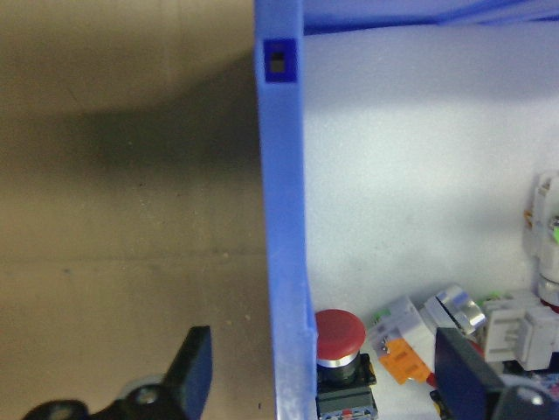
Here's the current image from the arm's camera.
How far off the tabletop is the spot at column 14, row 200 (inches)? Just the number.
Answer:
0.0
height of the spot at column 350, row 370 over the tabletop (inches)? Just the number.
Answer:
1.7
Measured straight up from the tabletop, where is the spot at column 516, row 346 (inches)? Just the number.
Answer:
0.9
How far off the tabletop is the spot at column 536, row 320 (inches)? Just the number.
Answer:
1.1
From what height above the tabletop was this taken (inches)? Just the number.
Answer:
9.5
